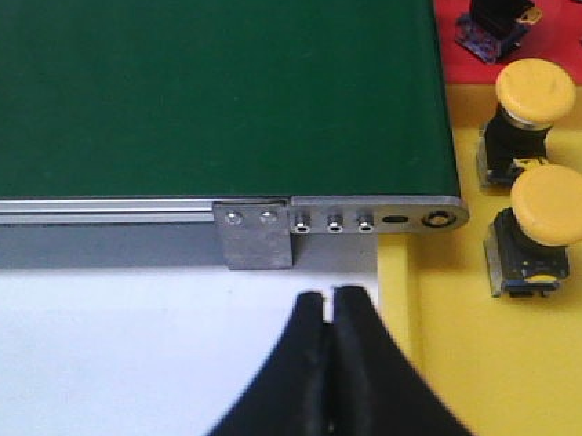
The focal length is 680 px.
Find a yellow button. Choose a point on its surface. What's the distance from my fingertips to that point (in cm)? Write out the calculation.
Where the fingertips would meet: at (346, 342), depth ≈ 11.7 cm
Yellow button: at (556, 203), depth ≈ 28.8 cm
Ahead = object depth - fingertip depth = 28.8 - 11.7 = 17.1 cm
Right of the fingertips ≈ 9.3 cm
Down from the fingertips ≈ -1.2 cm
Total distance = √(ahead² + right² + down²) = √(17.1² + 9.3² + (-1.2)²) = 19.5 cm
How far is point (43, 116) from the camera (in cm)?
31.6
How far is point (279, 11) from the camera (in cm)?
35.7
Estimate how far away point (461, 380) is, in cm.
32.3
